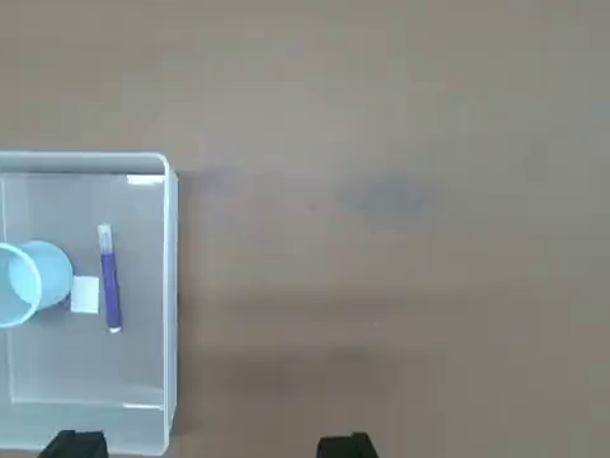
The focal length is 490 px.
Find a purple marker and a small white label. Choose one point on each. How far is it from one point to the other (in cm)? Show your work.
Purple marker: pixel (104, 230), depth: about 60.0 cm
Small white label: pixel (84, 285), depth: about 61.1 cm
Difference across the image: about 7.3 cm
Depth difference = 61.1 - 60.0 = 1.1 cm
Straight-line distance = sqrt(difference across the image^2 + depth difference^2) = sqrt(7.3^2 + 1.1^2) = 7.4 cm
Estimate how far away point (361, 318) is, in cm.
60.8
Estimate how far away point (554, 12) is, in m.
0.551
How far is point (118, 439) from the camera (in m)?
0.569
